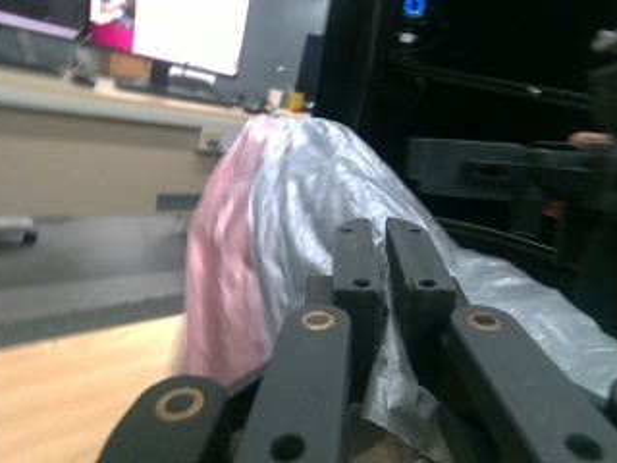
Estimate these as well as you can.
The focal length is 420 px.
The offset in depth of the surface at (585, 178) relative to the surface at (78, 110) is -1.2 meters.
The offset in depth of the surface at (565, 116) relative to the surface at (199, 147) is -0.5 meters.
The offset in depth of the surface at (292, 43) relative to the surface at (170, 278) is 3.1 meters.
